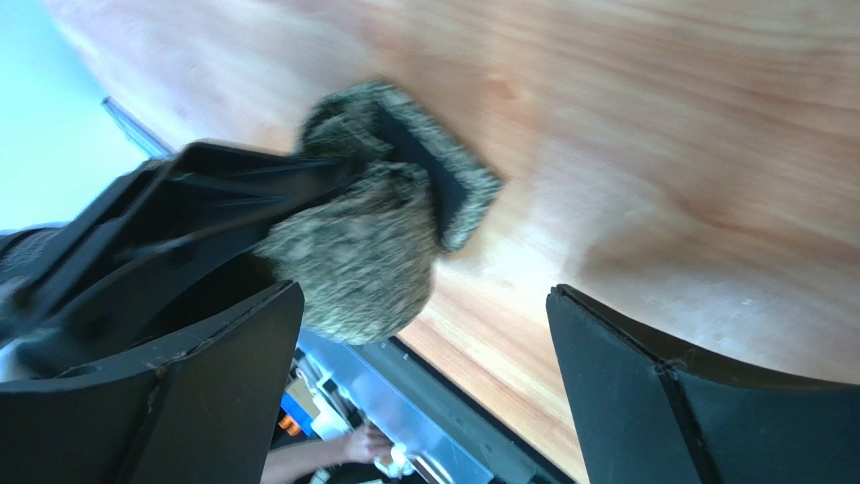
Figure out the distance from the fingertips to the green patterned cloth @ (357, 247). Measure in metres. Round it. 0.03 m
